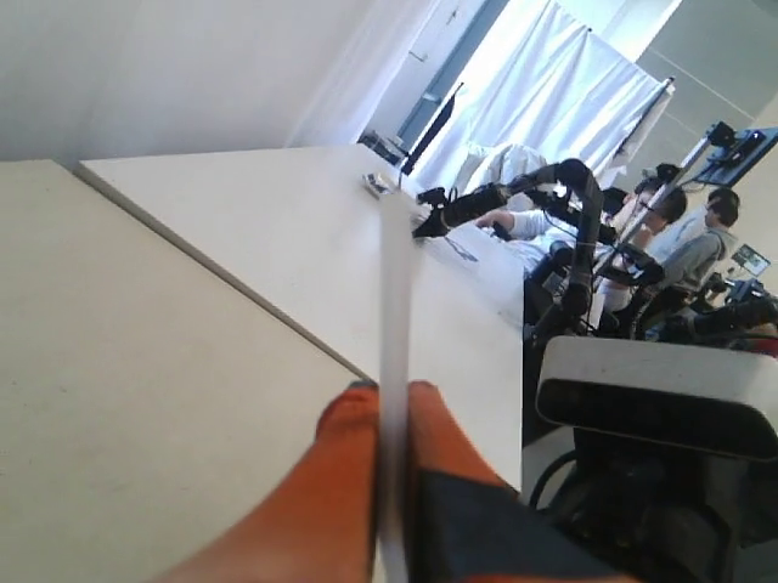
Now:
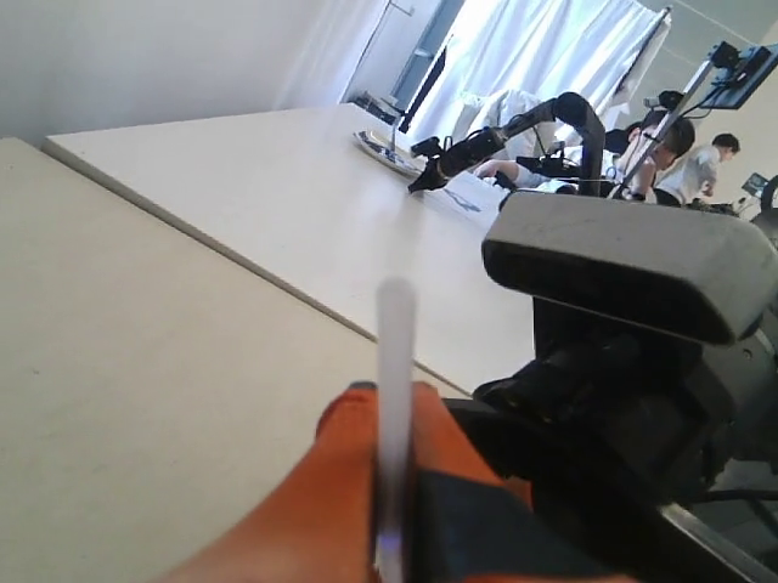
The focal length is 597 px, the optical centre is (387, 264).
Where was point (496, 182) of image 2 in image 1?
[494, 233]
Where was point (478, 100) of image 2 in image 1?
[482, 150]
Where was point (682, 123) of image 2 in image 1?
[677, 194]
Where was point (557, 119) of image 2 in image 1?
[558, 181]
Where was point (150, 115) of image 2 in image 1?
[172, 145]
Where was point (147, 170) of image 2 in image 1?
[170, 200]
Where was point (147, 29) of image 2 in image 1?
[181, 66]
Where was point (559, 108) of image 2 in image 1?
[562, 172]
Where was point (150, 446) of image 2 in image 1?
[163, 470]
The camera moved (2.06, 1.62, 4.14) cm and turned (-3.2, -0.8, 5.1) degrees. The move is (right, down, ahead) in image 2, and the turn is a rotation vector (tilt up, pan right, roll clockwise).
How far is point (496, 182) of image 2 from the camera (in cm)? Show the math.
Same point in image 1: (494, 233)
Lens distortion: small
With the camera's turn undone = (494, 233) rotated by (3.2, 0.8, -5.1) degrees = (498, 189)
Disparity in y = 189 - 182 = 7 px, too small to triangulate
Depth ~ 217.1 cm
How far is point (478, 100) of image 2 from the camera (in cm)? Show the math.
Same point in image 1: (482, 150)
Lens distortion: small
With the camera's turn undone = (482, 150) rotated by (3.2, 0.8, -5.1) degrees = (480, 106)
Disparity in y = 106 - 100 = 6 px, too small to triangulate
Depth ~ 288.4 cm
